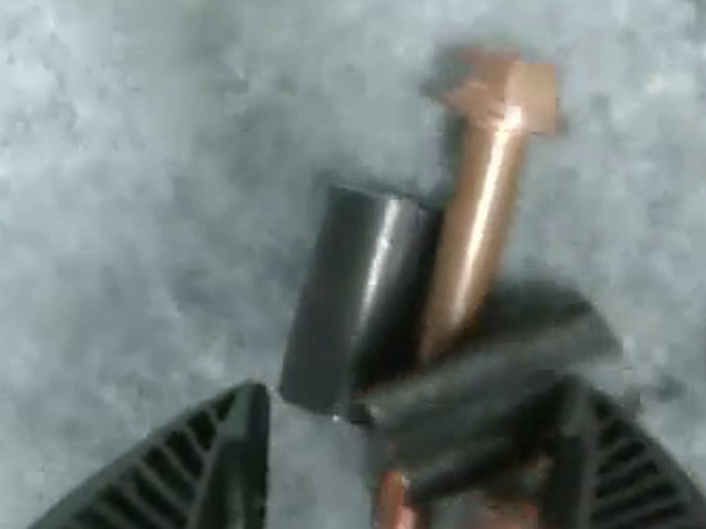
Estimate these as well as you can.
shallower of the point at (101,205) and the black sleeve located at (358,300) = black sleeve located at (358,300)
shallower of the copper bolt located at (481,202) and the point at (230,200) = copper bolt located at (481,202)
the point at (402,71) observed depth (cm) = 15.3
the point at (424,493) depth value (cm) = 13.3
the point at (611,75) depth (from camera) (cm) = 13.9
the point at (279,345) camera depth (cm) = 16.1
